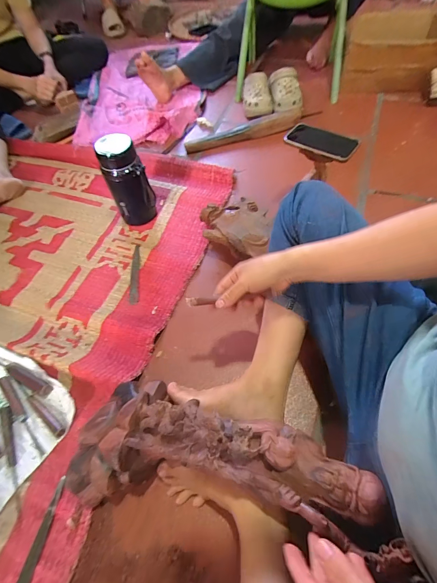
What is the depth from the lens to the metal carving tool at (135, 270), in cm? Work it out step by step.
Edge pixels: (136, 244), (133, 304)
Actual size across the view ≈ 14.6 cm
Apparent size = √((136 - 133)² + (304 - 244)²) = 60 px
Focal length ≈ 300 px
Distance = focal length · actual size / apparent size = 300 · 14.6 / 60 = 73.0 cm
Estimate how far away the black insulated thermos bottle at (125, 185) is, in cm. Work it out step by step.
Edge pixels: (107, 134), (148, 223)
Actual size across the view ≈ 24.5 cm
Apparent size = √((148 - 107)² + (223 - 134)²) = 98 px
Distance = focal length · actual size / apparent size = 300 · 24.5 / 98 = 75.0 cm
